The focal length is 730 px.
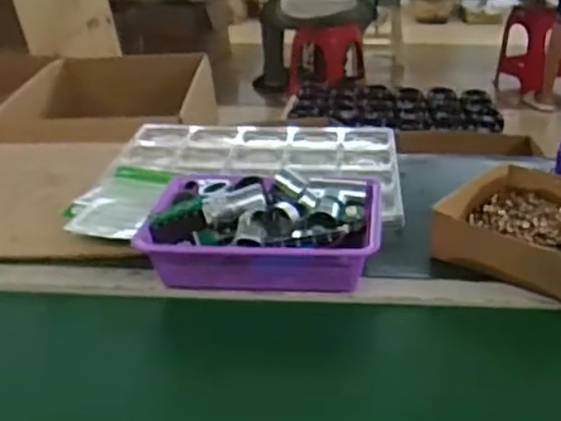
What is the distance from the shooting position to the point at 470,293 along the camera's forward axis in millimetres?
815

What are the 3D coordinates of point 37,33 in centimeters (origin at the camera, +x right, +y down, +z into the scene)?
(-75.7, -55.4, 235.1)

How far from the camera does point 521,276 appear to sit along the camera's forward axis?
0.806 meters

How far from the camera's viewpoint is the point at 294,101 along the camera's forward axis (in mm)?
2937

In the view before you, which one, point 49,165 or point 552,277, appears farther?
point 49,165

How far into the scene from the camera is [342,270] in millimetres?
802

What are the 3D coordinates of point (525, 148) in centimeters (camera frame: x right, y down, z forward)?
(61.2, -15.7, 177.7)

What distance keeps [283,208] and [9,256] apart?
380 millimetres

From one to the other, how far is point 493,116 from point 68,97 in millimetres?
1472

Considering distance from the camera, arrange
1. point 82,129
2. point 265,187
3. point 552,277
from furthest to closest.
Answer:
point 82,129
point 265,187
point 552,277

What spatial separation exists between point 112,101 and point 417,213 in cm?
133.4

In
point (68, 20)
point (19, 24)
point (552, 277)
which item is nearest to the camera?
point (552, 277)

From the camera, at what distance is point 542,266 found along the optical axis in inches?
30.61

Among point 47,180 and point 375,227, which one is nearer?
point 375,227

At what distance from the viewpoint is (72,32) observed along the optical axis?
255.8 cm

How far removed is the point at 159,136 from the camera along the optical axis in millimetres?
1236

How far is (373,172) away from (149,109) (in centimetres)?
114.0

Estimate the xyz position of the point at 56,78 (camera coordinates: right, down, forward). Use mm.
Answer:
(-598, -353, 2008)

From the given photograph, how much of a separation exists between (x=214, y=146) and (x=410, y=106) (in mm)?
1636

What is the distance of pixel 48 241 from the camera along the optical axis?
985 mm

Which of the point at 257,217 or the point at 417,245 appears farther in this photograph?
the point at 417,245

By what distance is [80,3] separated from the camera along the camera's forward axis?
106.48 inches

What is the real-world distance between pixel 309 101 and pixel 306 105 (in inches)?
0.87
